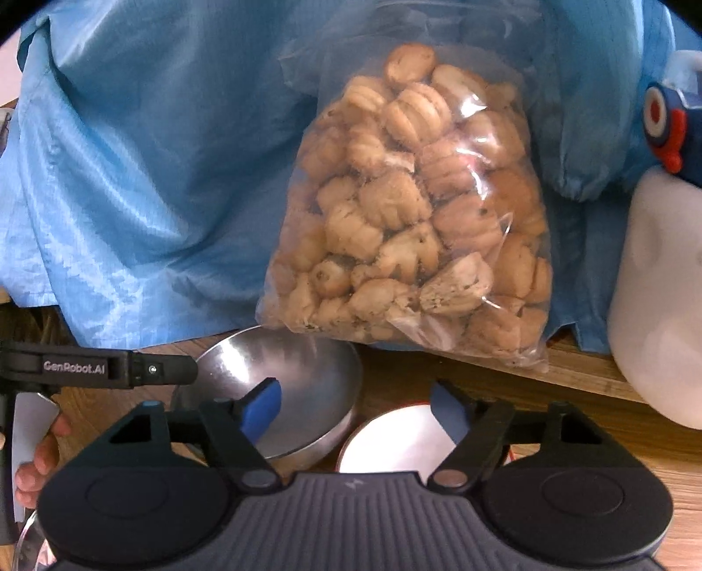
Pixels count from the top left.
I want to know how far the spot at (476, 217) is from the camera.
Somewhere near 12.5 cm.
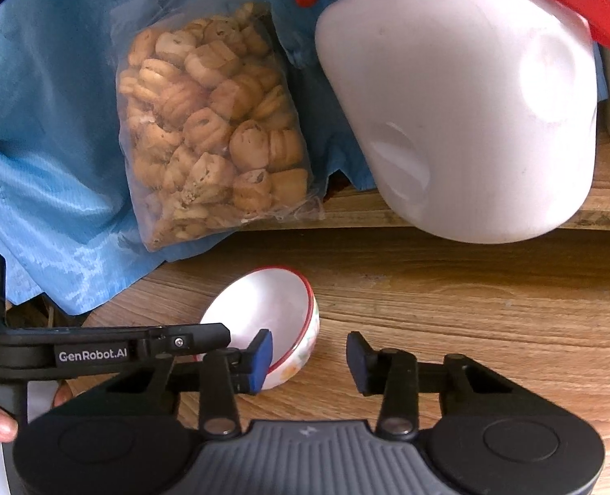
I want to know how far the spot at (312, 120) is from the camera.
Somewhere near 17.1 cm.
